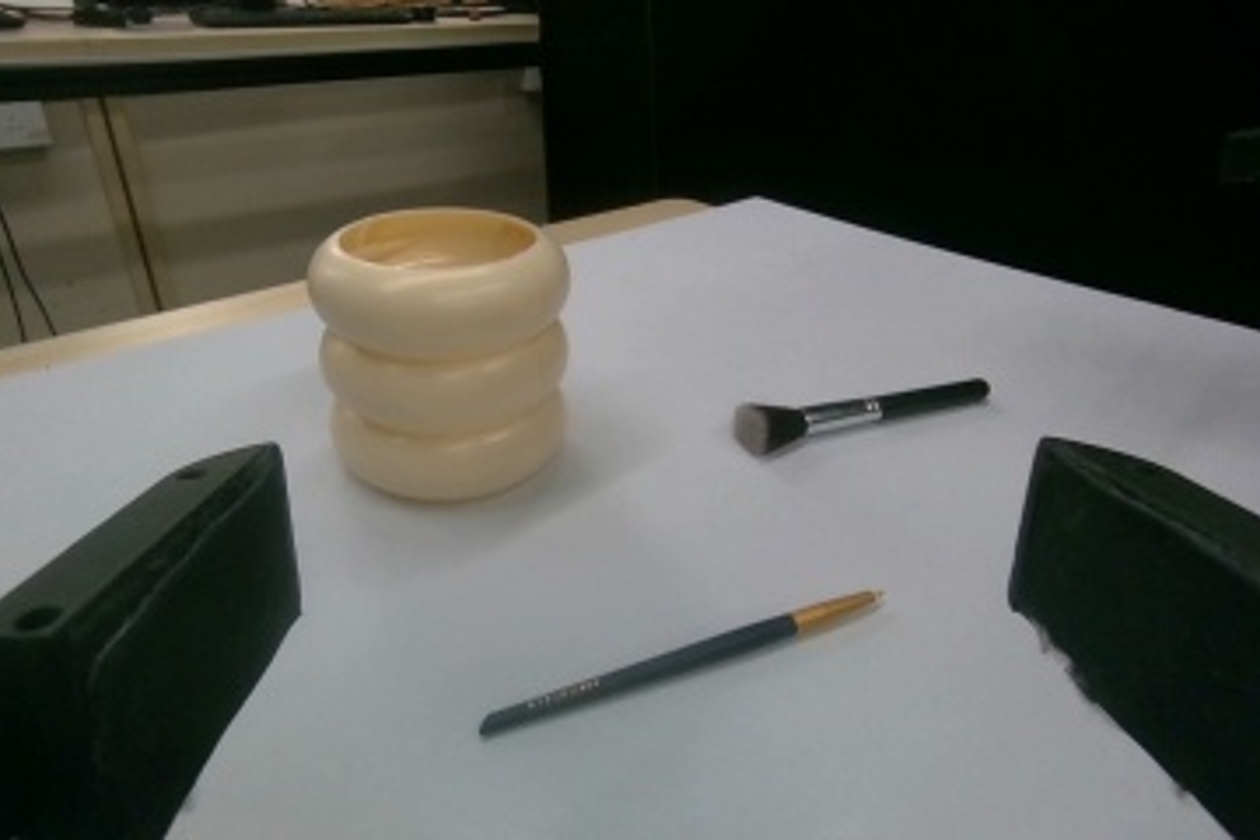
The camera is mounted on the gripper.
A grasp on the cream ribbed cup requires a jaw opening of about 9.6 cm.
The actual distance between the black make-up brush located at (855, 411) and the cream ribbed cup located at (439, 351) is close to 20.8 cm.
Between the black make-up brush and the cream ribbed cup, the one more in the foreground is the cream ribbed cup.
